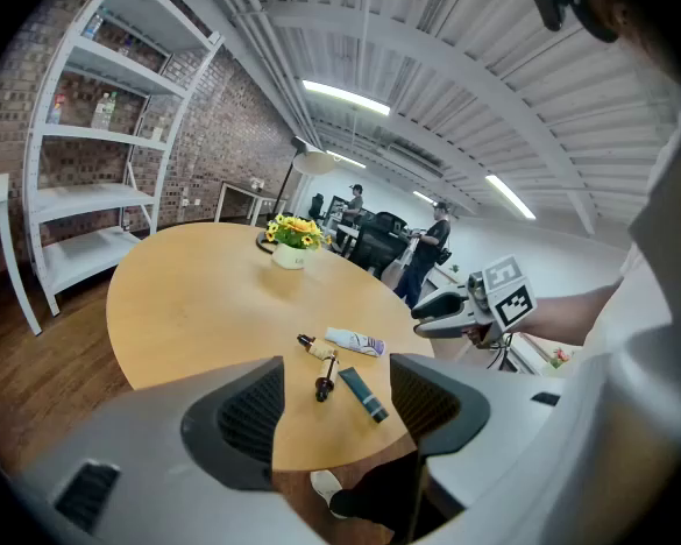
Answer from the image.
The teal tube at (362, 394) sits 26.4 cm from the camera.
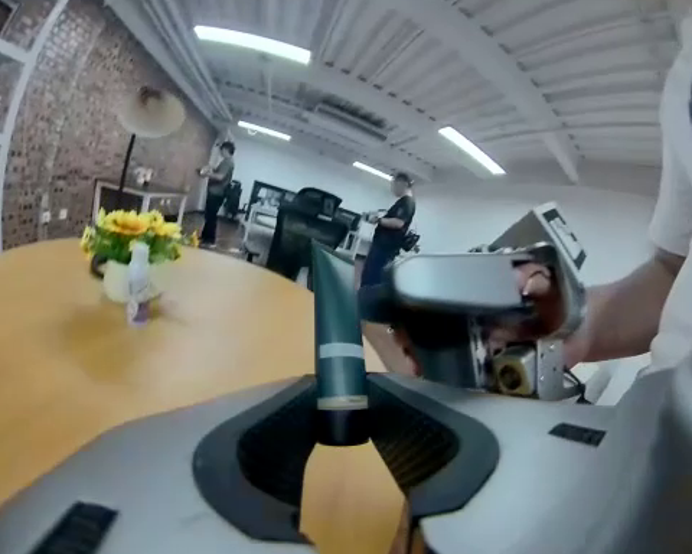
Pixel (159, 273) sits 47.0 cm from the camera.
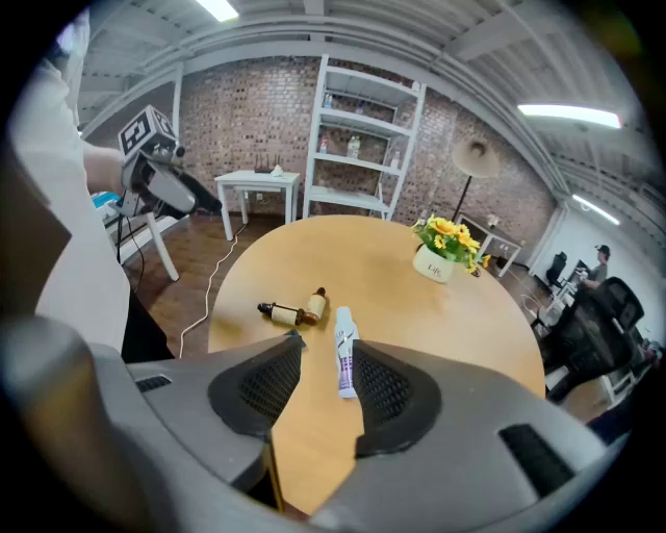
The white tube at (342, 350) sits 20.2 cm from the camera.
